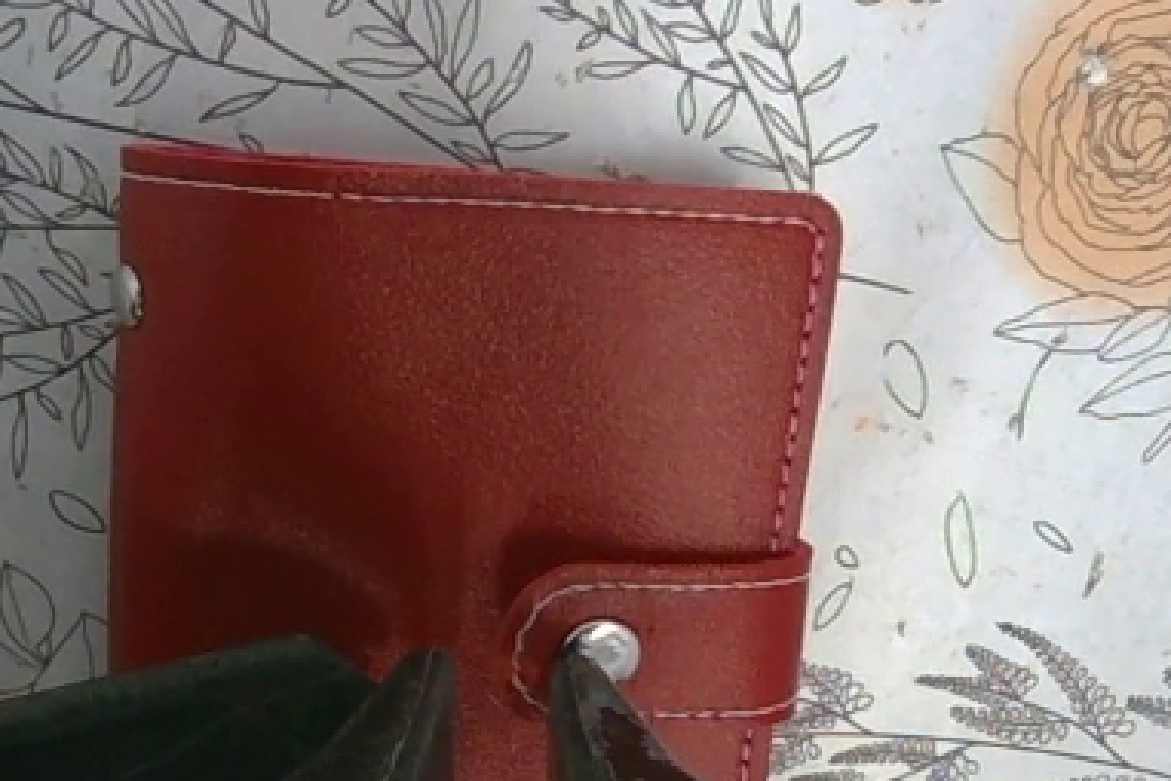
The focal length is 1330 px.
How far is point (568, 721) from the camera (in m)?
0.131
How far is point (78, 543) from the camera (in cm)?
16.0
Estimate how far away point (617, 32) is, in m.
0.154
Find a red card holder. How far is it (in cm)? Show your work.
Pixel: (470, 369)
Edges: (111, 566), (802, 617)
Apparent size = sqrt((802 - 111)^2 + (617 - 566)^2) = 693 px
True size: about 8.0 cm
Distance from the camera = focal length * true size / apparent size = 1330 * 8.0 / 693 = 15.4 cm
